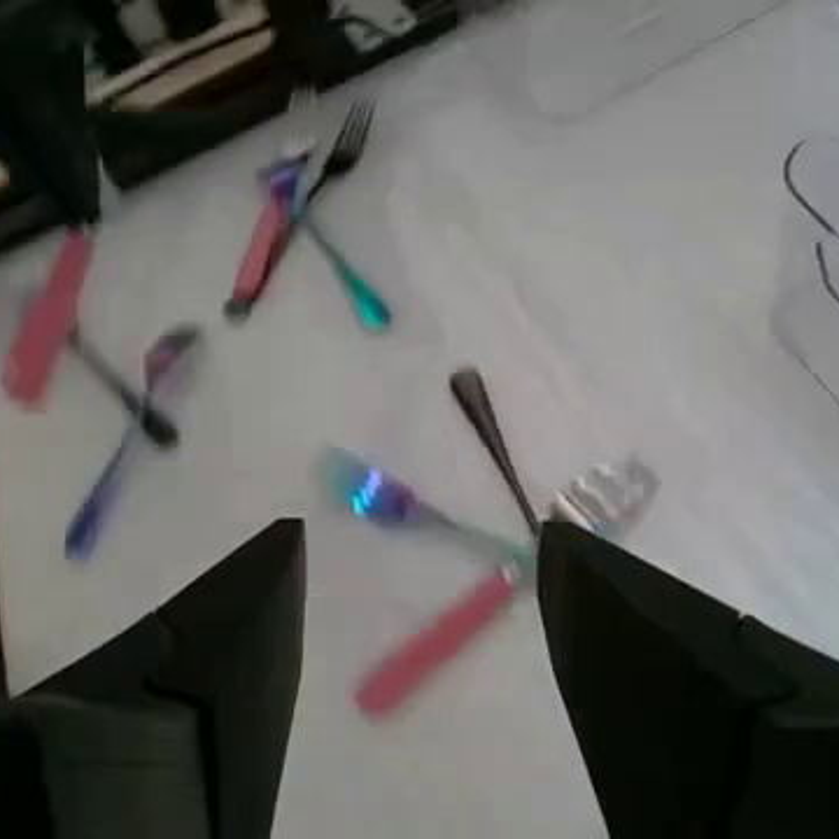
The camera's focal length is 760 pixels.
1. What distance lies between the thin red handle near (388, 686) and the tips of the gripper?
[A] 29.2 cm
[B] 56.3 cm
[A] 29.2 cm
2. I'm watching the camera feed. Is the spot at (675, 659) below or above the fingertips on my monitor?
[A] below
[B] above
[A] below
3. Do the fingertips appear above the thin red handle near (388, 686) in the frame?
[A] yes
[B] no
[A] yes
